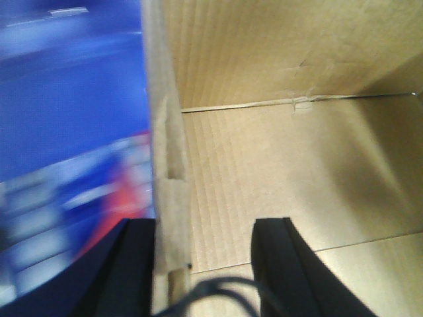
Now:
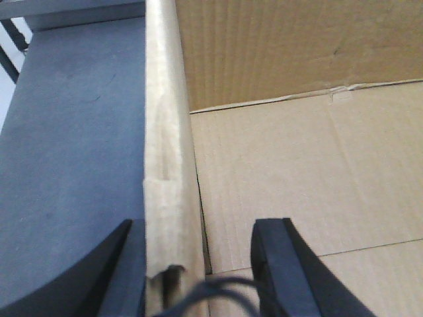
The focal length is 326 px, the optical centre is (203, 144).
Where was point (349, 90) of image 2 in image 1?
[310, 100]
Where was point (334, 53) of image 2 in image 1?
[300, 65]
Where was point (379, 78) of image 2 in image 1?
[337, 91]
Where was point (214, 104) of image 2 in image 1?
[183, 108]
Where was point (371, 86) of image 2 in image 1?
[330, 97]
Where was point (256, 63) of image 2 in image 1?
[228, 70]
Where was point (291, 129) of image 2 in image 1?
[257, 136]
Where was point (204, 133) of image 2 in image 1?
hidden
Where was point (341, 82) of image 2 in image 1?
[304, 93]
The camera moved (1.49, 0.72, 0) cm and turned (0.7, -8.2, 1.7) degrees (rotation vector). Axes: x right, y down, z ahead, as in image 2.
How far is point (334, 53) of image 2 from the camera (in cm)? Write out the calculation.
In image 1: (300, 65)
Lens distortion: small
Without the rotation = (300, 65) rotated by (-0.7, 8.2, -1.7) degrees = (351, 61)
Shift in x = 351 - 334 = 17 px
Pixels from centre = 351 - 203 = 148 px
Depth = (focal length × move right - pixels from centre × move ahead) / shift = (326 × 1.49 - 148 × 0) / 17 = (485.74 - 0) / 17 = 485.74 / 17 = 28.6 cm
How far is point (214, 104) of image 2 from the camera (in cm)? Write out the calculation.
In image 1: (183, 108)
Lens distortion: small
Without the rotation = (183, 108) rotated by (-0.7, 8.2, -1.7) degrees = (229, 112)
Shift in x = 229 - 214 = 15 px
Pixels from centre = 229 - 203 = 26 px
Depth = (focal length × move right - pixels from centre × move ahead) / shift = (326 × 1.49 - 26 × 0) / 15 = (485.74 - 0) / 15 = 485.74 / 15 = 32.4 cm
